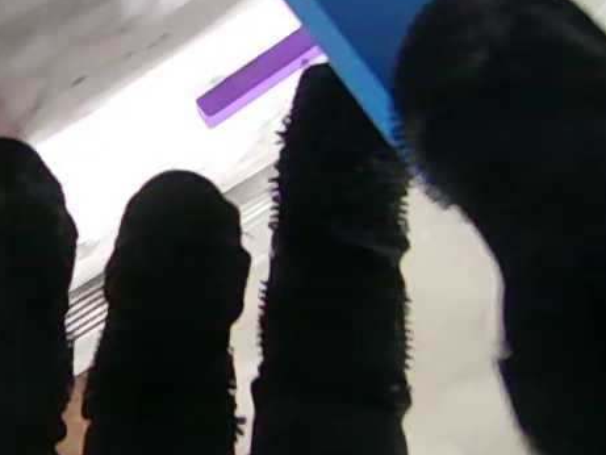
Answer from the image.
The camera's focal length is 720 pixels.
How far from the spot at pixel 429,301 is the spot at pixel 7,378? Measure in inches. 27.2
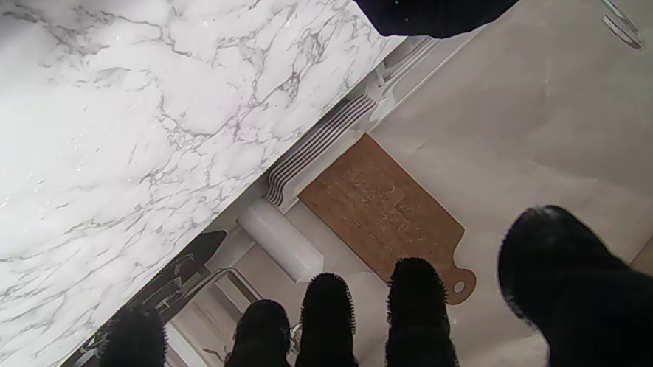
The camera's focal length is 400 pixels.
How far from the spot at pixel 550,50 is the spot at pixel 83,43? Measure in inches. 30.9
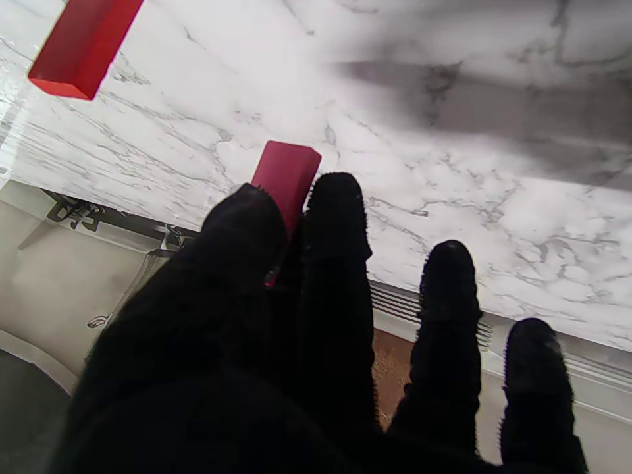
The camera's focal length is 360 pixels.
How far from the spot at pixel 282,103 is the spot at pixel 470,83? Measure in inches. 3.1
